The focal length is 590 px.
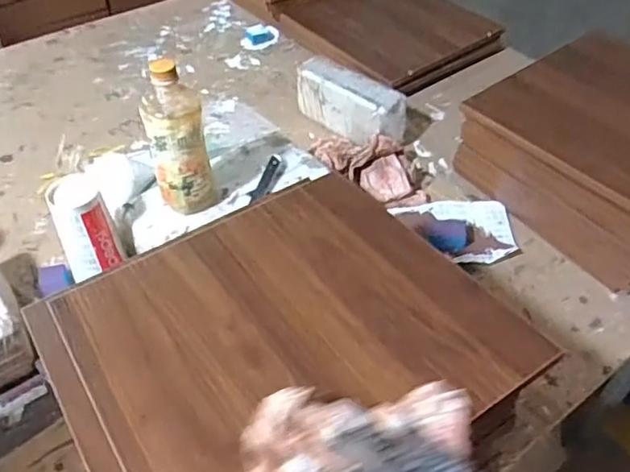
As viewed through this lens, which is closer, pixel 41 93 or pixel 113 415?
pixel 113 415

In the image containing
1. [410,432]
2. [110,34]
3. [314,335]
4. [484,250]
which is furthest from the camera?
[110,34]

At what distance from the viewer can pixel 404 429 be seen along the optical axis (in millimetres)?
419

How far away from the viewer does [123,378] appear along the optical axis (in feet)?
1.583

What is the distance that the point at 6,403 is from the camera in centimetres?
73.2

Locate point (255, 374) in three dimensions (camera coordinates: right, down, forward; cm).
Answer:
(-4.8, 11.2, 47.7)

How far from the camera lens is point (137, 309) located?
53.8 centimetres

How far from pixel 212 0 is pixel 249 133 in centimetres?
55.6

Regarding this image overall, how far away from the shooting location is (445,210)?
3.059 feet

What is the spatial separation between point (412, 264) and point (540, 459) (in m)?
1.155

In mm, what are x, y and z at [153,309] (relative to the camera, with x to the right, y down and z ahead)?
(-147, 67, 536)

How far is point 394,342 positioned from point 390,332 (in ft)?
0.036

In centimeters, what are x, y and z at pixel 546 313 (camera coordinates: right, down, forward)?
(31.3, 10.5, 79.8)

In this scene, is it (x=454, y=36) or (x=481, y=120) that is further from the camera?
(x=454, y=36)

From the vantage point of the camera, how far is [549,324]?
789 mm

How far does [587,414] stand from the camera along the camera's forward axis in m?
1.445

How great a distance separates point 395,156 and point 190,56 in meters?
0.565

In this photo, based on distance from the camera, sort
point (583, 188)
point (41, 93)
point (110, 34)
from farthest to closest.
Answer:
1. point (110, 34)
2. point (41, 93)
3. point (583, 188)

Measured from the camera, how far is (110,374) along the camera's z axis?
1.594 ft

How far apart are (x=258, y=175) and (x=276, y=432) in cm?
49.9

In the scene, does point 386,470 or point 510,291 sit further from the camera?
point 510,291

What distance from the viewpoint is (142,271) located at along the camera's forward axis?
57.6 centimetres

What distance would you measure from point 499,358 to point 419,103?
32.08 inches
